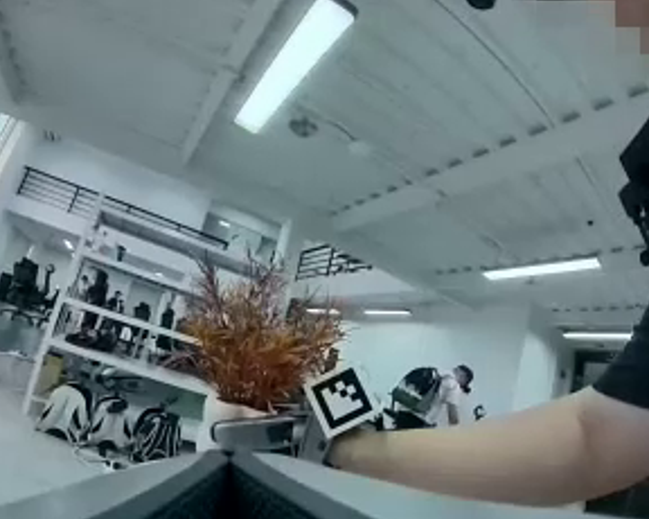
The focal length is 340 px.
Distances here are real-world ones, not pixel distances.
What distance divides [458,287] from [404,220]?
1.606 m

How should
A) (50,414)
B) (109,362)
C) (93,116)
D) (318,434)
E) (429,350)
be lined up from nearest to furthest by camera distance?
(318,434), (50,414), (109,362), (93,116), (429,350)

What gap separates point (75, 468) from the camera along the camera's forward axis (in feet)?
4.908

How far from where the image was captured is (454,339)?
17.576ft

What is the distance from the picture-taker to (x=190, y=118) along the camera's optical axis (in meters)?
2.825

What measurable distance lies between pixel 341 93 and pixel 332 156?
30.96 inches

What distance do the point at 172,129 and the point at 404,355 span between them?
491.9 cm

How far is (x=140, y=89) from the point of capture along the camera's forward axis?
2.470 metres

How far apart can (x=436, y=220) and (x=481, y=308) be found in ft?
7.371

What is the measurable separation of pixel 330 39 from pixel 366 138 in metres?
1.321

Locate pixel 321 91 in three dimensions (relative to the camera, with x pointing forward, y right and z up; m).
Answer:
(2.365, 0.017, 1.202)

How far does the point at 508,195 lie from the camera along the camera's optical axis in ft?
9.978

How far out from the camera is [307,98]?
2453 millimetres

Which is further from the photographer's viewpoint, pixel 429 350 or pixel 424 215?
pixel 429 350

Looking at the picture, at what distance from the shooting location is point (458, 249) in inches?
171.02

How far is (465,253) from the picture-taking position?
4396mm

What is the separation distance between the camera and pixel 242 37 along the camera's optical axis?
5.691 feet

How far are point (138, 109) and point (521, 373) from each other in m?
5.764

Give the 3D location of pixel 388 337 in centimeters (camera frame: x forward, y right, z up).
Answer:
(608.6, 116.1, -135.6)

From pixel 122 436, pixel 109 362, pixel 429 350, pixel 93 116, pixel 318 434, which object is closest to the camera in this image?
pixel 318 434

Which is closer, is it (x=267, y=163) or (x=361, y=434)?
(x=361, y=434)

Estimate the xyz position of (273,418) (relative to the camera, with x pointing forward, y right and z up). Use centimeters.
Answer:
(35.9, -5.1, -18.0)

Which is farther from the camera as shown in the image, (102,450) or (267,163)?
(267,163)
